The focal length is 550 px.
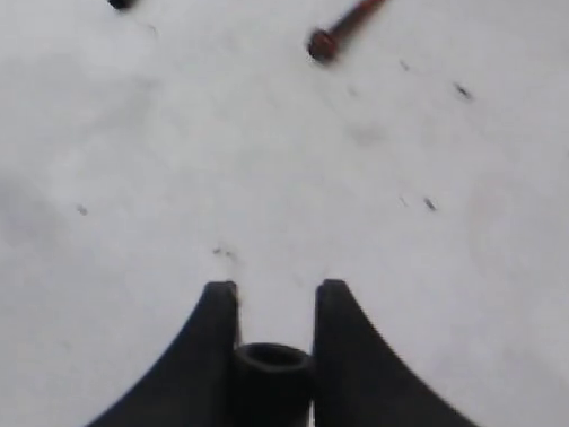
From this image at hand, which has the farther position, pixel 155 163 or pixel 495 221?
pixel 155 163

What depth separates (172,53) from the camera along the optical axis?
395 millimetres

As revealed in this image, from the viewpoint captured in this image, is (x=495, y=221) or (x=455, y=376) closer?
(x=455, y=376)

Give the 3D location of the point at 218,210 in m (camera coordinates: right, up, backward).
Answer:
(-0.036, 0.002, -0.302)

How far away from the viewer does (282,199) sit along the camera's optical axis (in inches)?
11.75

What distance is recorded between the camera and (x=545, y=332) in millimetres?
233

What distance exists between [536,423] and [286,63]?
25.0cm

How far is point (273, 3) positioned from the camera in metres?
0.405

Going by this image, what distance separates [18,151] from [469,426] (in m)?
0.364

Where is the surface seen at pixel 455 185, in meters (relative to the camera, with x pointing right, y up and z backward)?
(0.087, 0.014, -0.282)

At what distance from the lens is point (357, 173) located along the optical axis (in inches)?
11.77

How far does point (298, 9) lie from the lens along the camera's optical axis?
0.395m

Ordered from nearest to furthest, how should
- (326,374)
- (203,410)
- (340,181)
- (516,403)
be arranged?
(203,410) < (326,374) < (516,403) < (340,181)

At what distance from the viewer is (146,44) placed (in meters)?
0.409

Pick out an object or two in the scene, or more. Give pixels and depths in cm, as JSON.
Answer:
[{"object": "black sleeve", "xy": [273, 380], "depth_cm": 10.8}]

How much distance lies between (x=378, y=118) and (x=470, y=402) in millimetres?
162

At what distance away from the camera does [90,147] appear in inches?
13.94

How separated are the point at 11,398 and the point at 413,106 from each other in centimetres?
25.7
